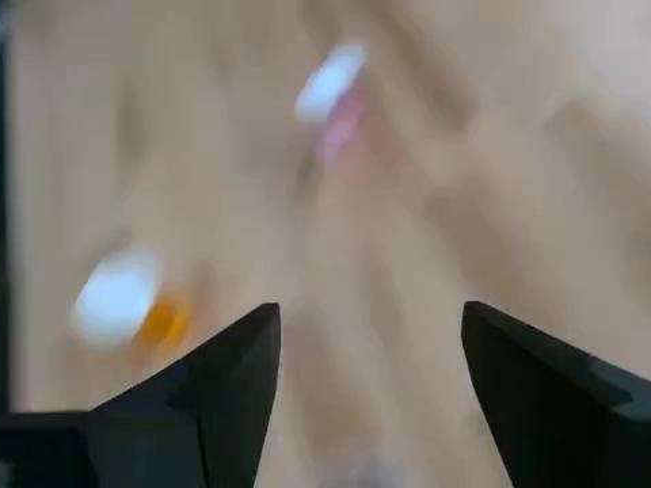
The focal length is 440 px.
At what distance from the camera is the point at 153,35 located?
0.472 metres

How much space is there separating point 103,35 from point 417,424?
507 mm

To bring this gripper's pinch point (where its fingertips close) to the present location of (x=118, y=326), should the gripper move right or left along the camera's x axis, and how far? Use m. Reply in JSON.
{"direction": "left", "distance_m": 0.131}

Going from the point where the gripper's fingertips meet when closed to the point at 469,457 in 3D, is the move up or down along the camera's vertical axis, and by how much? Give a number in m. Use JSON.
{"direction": "down", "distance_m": 0.106}

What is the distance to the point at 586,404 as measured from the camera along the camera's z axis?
6.0 cm

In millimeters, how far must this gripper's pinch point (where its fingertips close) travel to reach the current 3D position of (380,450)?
188

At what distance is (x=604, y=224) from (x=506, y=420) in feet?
0.880

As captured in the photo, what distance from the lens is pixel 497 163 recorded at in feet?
1.086

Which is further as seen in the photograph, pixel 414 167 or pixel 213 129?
pixel 213 129

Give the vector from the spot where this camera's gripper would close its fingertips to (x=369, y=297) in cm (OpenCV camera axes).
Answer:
(1.8, 1.8, 19.6)

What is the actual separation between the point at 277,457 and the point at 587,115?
335mm

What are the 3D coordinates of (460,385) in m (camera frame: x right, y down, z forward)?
(0.084, 0.088, 0.270)

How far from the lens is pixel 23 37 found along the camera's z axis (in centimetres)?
51.6

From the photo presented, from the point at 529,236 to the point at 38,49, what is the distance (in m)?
0.550

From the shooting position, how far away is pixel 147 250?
35.6cm

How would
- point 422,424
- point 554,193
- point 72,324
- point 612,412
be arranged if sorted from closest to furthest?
point 612,412 < point 422,424 < point 554,193 < point 72,324

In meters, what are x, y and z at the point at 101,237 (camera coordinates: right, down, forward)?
(-0.187, -0.005, 0.370)

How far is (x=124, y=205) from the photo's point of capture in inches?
14.98

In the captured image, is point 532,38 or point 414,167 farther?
point 532,38

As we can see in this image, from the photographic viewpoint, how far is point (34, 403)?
0.312m

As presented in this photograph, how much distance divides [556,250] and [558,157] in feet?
0.251

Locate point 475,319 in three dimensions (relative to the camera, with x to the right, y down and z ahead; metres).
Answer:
(0.033, 0.017, 0.097)

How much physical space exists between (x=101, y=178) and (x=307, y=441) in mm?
292

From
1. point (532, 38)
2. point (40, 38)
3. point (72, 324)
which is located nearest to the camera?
point (72, 324)

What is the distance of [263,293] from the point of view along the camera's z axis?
0.322 m

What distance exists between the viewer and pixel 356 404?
0.908 ft

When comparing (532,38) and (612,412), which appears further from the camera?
(532,38)
